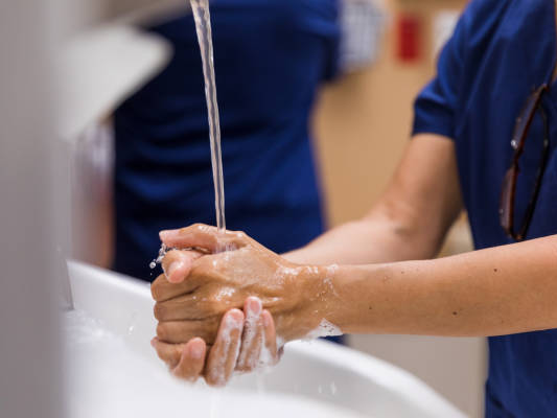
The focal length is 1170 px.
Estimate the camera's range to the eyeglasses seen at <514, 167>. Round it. 1.16 meters
